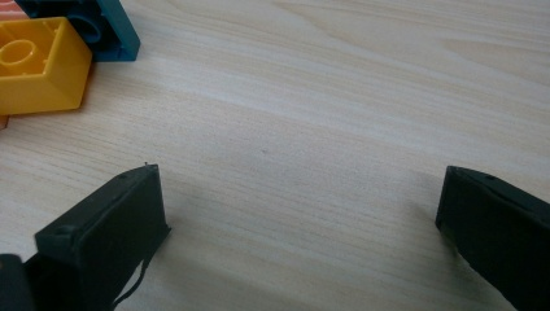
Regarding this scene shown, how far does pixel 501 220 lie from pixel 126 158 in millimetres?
118

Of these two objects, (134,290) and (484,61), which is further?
(484,61)

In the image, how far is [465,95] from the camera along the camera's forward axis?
0.399 feet

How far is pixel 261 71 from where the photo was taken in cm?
12.8

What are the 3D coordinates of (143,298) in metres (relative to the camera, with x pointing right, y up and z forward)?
(-0.040, -0.044, 0.086)

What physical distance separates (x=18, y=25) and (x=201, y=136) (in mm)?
82

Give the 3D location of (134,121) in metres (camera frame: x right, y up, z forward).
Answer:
(-0.058, 0.014, 0.116)

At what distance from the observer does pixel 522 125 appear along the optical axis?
0.114 m

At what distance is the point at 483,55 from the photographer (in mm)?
132

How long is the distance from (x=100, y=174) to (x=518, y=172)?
157 millimetres

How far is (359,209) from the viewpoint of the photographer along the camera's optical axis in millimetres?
99

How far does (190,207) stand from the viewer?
9.9cm

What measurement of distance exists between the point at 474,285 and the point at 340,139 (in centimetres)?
6.4

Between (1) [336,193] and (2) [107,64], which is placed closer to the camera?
(1) [336,193]

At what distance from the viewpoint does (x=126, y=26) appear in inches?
4.84

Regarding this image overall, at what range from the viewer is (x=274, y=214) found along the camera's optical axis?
0.322 feet

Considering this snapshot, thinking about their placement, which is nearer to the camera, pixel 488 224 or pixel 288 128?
pixel 488 224
